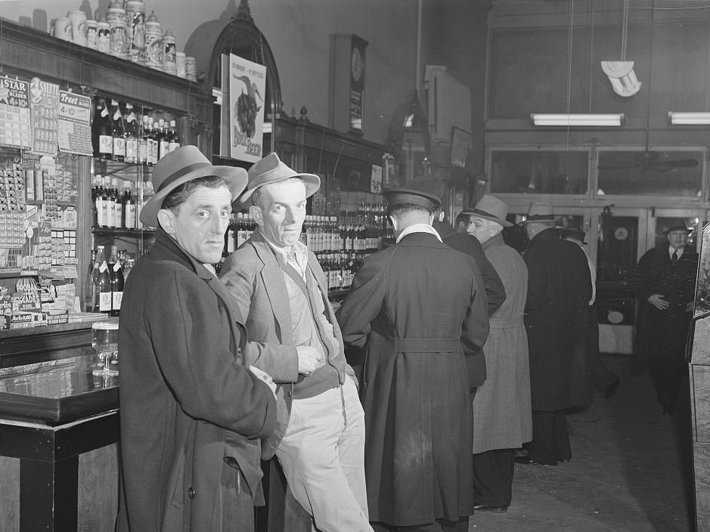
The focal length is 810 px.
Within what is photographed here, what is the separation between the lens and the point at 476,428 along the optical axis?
4263mm

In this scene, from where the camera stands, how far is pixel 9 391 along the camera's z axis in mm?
2158

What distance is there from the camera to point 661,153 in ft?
20.4

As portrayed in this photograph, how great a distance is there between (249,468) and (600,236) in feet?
16.1

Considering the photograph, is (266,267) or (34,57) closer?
(266,267)

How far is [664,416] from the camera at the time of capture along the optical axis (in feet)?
20.9

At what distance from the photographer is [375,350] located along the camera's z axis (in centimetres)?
343

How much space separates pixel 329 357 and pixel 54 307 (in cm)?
217

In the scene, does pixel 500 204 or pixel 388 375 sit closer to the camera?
pixel 388 375

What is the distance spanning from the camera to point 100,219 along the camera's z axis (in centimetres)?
448

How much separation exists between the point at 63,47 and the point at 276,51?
2.51 metres

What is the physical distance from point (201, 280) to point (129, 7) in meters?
3.13

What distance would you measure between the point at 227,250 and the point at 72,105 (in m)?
1.65

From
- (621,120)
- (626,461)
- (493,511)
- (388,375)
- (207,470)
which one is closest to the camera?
(207,470)

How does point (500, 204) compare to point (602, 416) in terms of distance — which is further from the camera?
point (602, 416)

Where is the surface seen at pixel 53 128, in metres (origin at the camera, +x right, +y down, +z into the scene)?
(-1.52, -0.70, 4.09)

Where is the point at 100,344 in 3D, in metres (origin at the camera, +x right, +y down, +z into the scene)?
(-0.77, 0.24, 2.46)

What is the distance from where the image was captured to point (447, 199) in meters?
7.73

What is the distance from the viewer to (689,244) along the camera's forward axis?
239 inches

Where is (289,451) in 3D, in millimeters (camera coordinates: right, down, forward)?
(-202, 569, 2484)

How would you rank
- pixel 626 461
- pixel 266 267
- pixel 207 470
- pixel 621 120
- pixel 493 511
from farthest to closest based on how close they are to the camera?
pixel 621 120, pixel 626 461, pixel 493 511, pixel 266 267, pixel 207 470

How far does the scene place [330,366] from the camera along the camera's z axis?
8.55 feet

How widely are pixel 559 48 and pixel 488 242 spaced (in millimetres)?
2514
